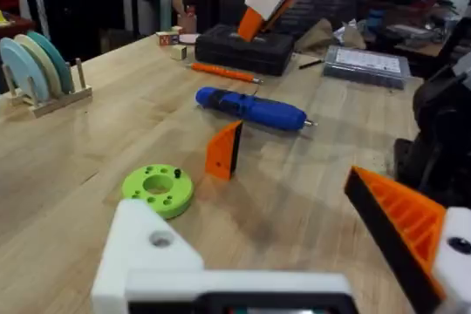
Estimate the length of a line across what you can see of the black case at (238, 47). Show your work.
Physical size ≈ 23.7 cm
Edges: (196, 41), (290, 56)
Apparent size = sqrt((290 - 196)^2 + (56 - 41)^2) = 95 px
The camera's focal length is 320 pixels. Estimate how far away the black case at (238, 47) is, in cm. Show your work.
Depth = focal length * physical size / apparent size = 320 * 23.7 / 95 = 79.8 cm
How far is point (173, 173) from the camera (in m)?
0.423
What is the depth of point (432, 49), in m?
1.288
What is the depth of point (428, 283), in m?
0.163
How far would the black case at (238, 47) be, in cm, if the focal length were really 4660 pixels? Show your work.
Depth = focal length * physical size / apparent size = 4660 * 23.7 / 95 = 1162.5 cm
